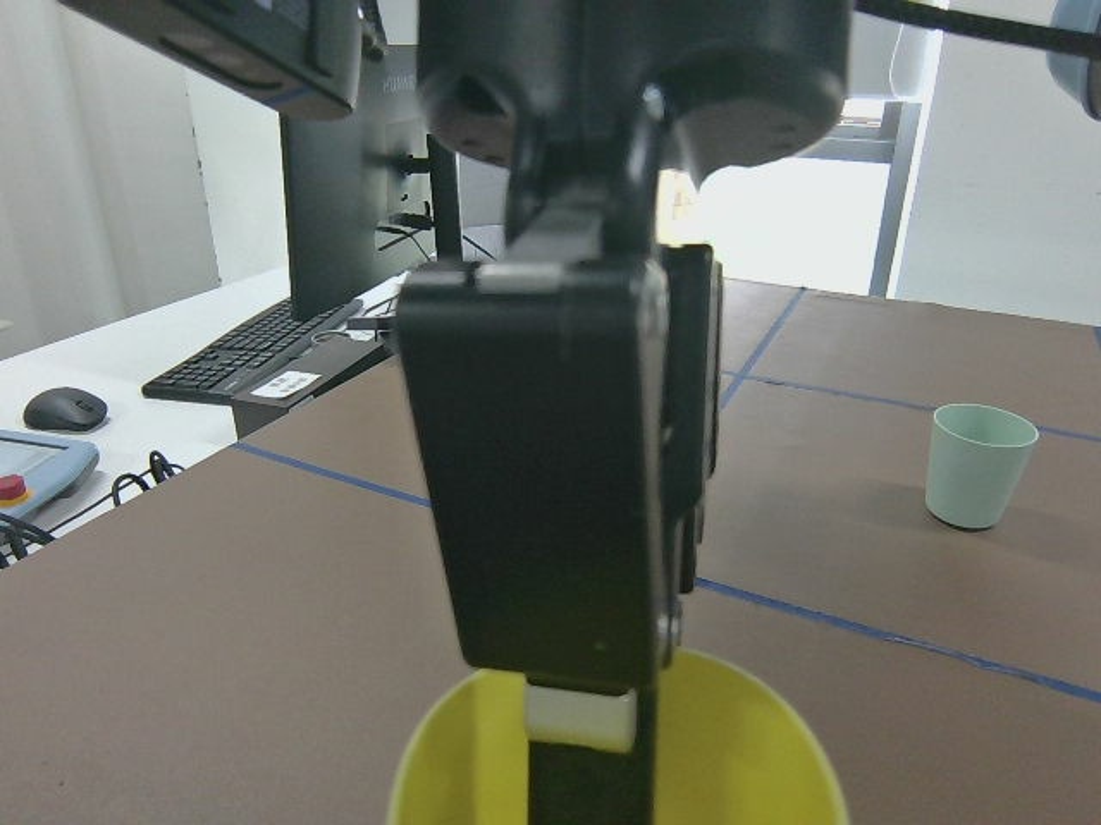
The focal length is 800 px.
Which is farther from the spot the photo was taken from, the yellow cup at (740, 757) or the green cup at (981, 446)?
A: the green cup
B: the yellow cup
A
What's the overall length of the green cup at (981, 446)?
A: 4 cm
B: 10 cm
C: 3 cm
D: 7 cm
B
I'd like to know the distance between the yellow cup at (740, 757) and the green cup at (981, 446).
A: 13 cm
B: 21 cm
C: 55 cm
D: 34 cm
C
